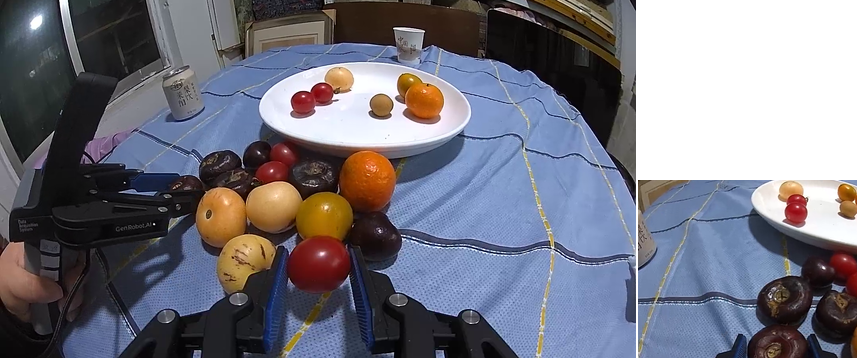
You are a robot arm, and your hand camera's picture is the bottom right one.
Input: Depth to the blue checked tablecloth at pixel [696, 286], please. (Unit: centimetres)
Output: 17.3 cm
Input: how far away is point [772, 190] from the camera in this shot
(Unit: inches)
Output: 11.1 in
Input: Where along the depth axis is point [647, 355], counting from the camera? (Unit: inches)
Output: 5.0 in
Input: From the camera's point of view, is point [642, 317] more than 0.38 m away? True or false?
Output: false
